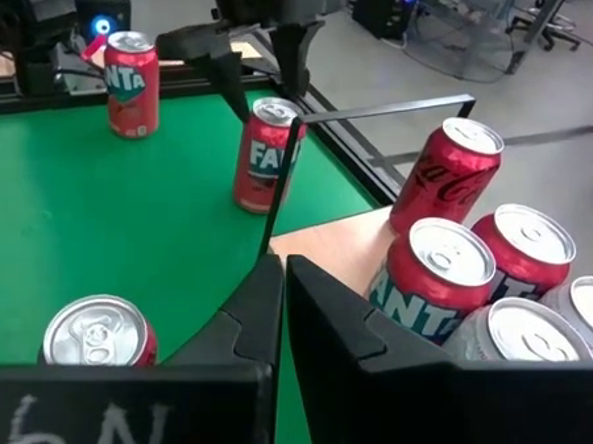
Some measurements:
The red Fanta can at (131,59): how wide?
=> 6.1 centimeters
How long would the red Fanta can at (131,59) be if I held it up to a ruler?
=> 12.8 centimeters
which one closer to camera, the red Fanta can at (131,59) or the Coca-Cola can at (459,160)?
=> the Coca-Cola can
